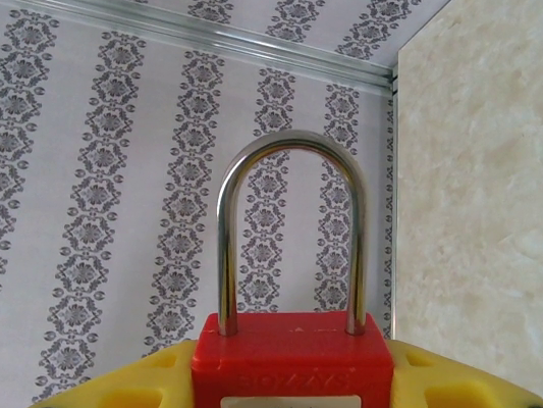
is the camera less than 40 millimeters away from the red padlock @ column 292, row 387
no
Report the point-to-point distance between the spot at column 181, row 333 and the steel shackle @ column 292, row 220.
The straight-line distance between the spot at column 181, row 333 and the steel shackle @ column 292, row 220 is 258 millimeters.
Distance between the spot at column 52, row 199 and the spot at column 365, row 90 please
Measured point to point, the spot at column 52, row 199 and the spot at column 365, row 90 are 590 millimeters apart.
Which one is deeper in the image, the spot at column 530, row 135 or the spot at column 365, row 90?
Checking the spot at column 365, row 90 against the spot at column 530, row 135, the farther from the camera turns out to be the spot at column 365, row 90.
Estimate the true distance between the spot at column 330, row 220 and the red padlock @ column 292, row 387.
In the real scene, the spot at column 330, row 220 and the red padlock @ column 292, row 387 are separated by 652 millimeters, point to point.
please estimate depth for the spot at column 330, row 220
Looking through the camera, the spot at column 330, row 220 is about 718 millimeters away.
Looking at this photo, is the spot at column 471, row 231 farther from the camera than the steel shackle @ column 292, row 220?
no
